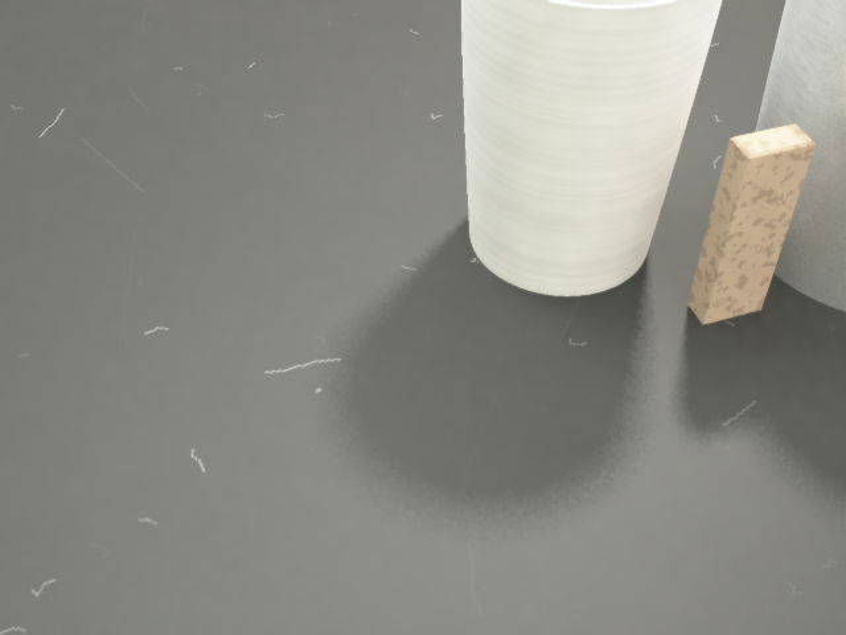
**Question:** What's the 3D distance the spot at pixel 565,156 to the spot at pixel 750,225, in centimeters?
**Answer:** 6

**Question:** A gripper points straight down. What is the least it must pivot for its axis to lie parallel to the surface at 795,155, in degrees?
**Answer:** 1

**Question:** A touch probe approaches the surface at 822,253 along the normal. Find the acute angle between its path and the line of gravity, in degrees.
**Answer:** 88

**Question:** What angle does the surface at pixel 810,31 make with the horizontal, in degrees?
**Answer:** 89

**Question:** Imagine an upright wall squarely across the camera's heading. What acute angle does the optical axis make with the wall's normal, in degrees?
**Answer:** 45

